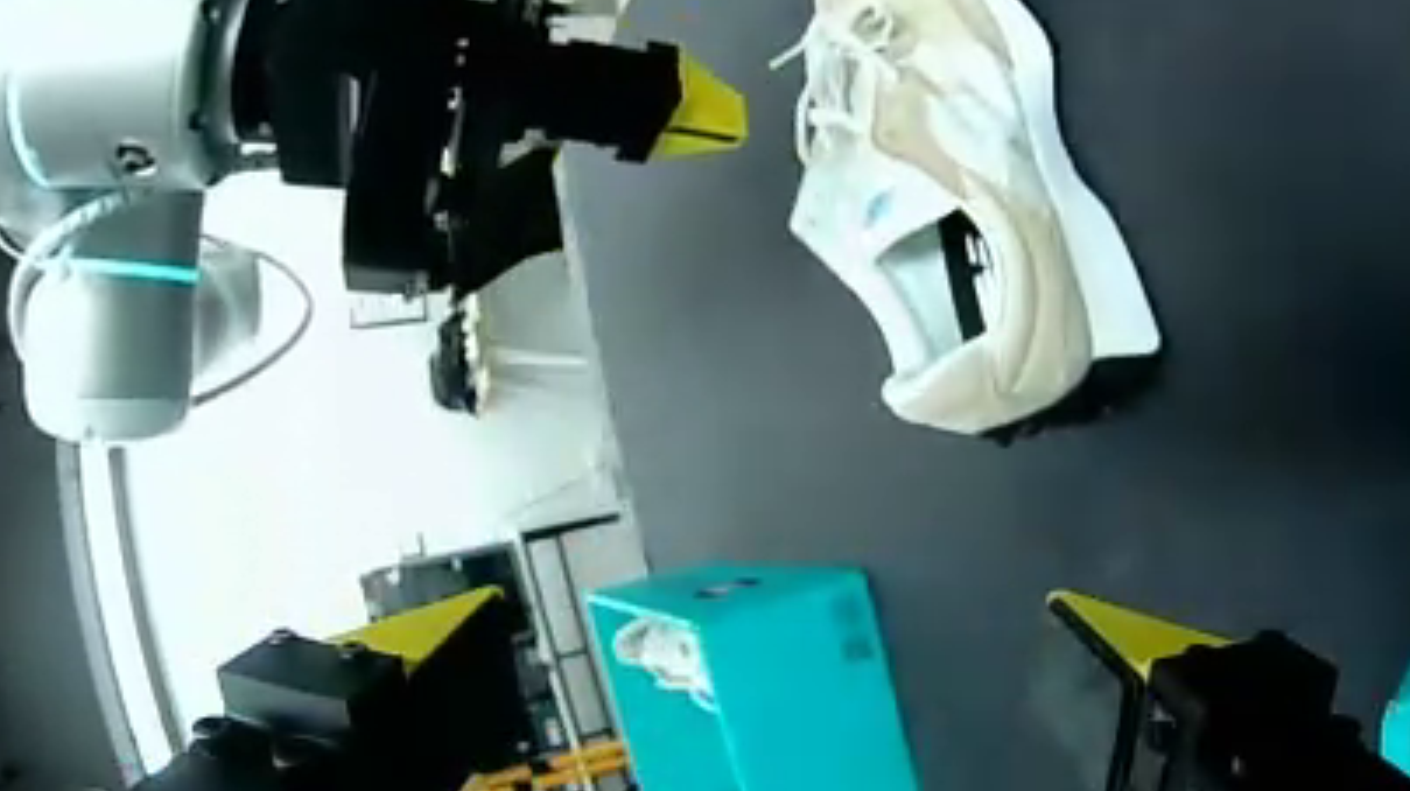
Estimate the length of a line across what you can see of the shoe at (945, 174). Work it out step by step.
Real span ≈ 13.3 cm
Edge pixels: (796, 234), (1060, 130)
Span in the image = √((1060 - 796)² + (234 - 130)²) = 284 px
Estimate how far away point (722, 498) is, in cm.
74.2
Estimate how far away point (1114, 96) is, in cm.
30.4
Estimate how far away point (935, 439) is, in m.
0.45
